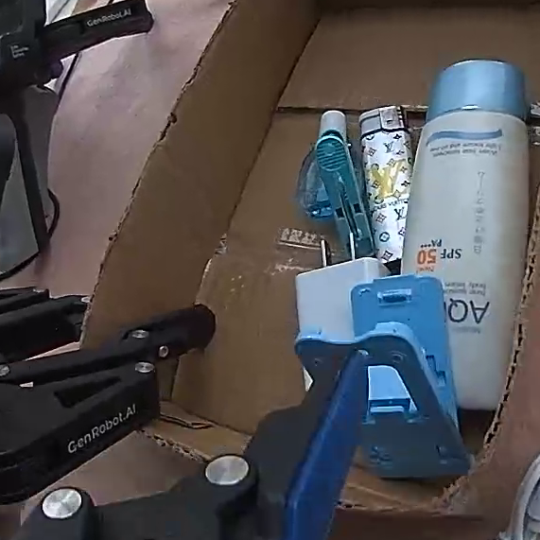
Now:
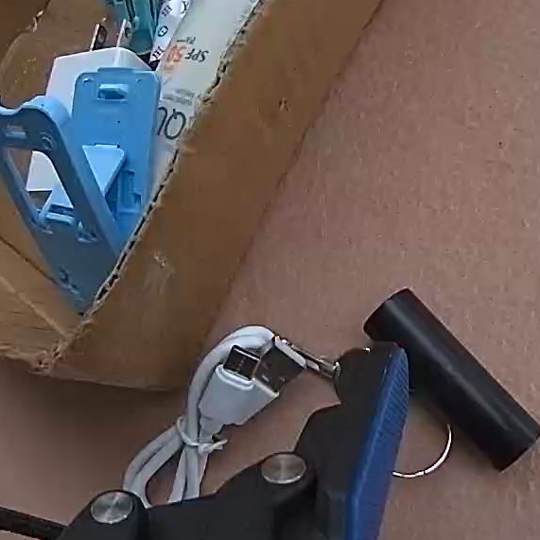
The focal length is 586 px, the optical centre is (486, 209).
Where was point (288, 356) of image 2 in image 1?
out of view
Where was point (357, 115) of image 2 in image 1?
out of view
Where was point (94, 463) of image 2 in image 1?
out of view
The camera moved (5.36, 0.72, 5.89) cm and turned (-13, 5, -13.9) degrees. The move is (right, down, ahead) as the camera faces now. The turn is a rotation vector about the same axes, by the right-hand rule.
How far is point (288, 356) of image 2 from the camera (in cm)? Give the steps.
Same point in image 1: out of view, so can't triangulate
Estimated depth ~ 14.4 cm
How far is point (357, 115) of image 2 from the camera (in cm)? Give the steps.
Same point in image 1: out of view, so can't triangulate
Estimated depth ~ 17.8 cm
